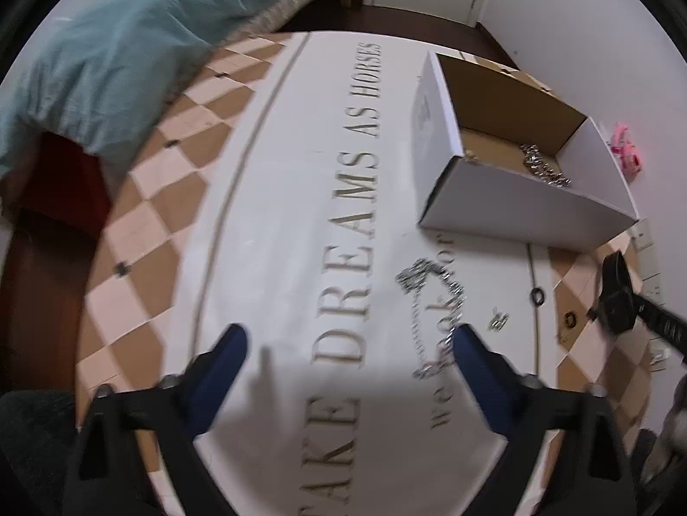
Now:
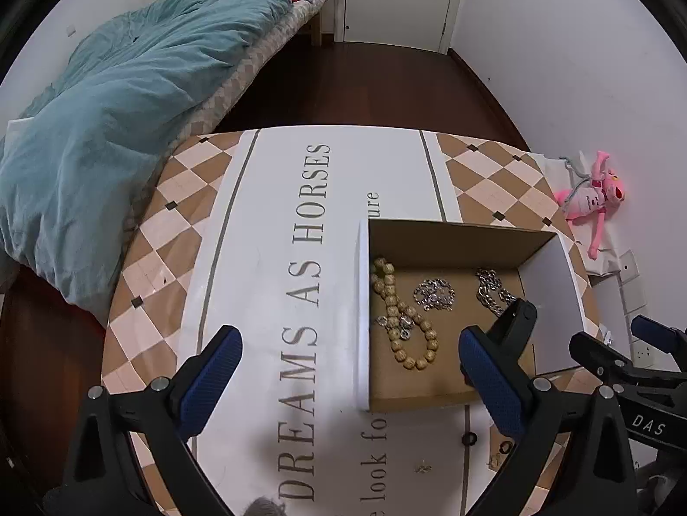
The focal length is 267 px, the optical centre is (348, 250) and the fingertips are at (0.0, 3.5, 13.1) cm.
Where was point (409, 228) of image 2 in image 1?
[474, 73]
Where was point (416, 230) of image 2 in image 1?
[480, 77]
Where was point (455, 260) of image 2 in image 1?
[505, 125]
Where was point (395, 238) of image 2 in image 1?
[461, 82]
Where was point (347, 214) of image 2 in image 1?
[401, 92]
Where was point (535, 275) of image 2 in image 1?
[572, 158]
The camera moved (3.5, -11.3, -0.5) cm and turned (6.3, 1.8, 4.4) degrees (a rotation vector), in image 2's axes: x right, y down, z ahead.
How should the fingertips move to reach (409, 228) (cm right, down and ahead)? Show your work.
Same point in image 1: (474, 73)
Lens distortion: too large to triangulate
Depth ≈ 18.0 cm
Right of the camera = (x - centre x) × depth / focal length = (409 - 348) × 18.0 / 267 = 4.1 cm
Down from the camera = (y - centre y) × depth / focal length = (228 - 250) × 18.0 / 267 = -1.5 cm
From the fingertips = (right, down, depth) - fingertips = (4.1, -1.5, 18.0) - (0.0, 3.5, 13.1) = (4.1, -5.0, 4.9) cm
Would closing now pinch that exact spot? no
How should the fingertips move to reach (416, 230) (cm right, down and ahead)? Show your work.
Same point in image 1: (480, 77)
Lens distortion: too large to triangulate
Depth ≈ 18.2 cm
Right of the camera ≈ 4.8 cm
Down from the camera ≈ -1.4 cm
From the fingertips = (right, down, depth) - fingertips = (4.8, -1.4, 18.2) - (0.0, 3.5, 13.1) = (4.8, -4.9, 5.1) cm
Would closing now pinch that exact spot? no
